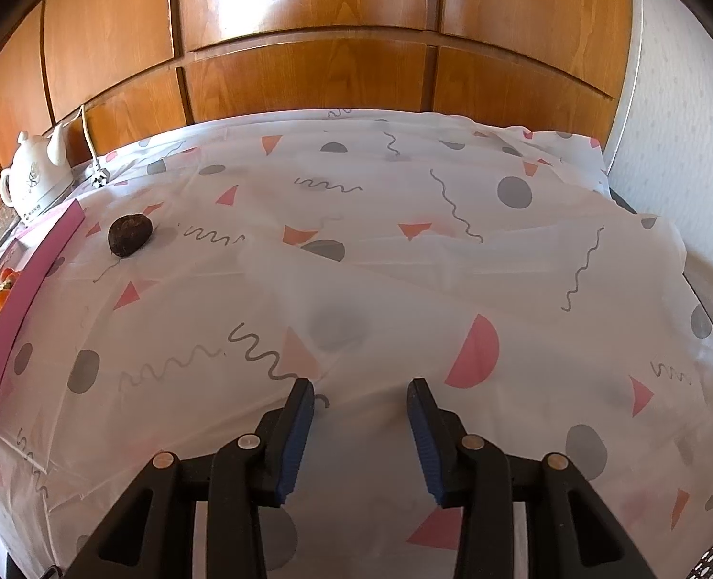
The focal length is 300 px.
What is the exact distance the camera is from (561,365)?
12.6cm

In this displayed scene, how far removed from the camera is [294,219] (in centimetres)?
21.8

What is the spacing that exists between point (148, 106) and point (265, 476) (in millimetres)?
572

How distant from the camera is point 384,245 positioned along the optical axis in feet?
0.635

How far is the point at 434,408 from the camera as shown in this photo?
9.1 cm

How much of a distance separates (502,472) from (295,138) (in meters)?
0.335

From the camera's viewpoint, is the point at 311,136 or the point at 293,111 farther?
the point at 293,111

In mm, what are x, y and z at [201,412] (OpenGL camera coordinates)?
(-71, -55, -112)

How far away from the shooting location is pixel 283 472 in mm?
66

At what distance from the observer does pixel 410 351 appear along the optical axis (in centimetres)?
13.5

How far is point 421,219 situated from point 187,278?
0.569 feet

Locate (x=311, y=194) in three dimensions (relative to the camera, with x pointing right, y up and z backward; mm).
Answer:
(-39, 83, -245)

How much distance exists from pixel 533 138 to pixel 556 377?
37.3 cm

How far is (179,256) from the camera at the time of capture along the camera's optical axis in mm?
191

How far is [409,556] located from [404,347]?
9.4 centimetres

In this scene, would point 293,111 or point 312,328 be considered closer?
point 312,328

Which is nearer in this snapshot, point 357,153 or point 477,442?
point 477,442

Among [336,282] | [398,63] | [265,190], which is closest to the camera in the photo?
[336,282]

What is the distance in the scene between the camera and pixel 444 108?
380 millimetres

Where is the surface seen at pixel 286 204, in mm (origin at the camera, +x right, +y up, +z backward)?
(-58, 71, -232)

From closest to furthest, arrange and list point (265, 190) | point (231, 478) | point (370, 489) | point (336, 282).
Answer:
1. point (231, 478)
2. point (370, 489)
3. point (336, 282)
4. point (265, 190)

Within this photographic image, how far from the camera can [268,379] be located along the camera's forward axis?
0.127 m

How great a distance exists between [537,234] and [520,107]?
34.5cm
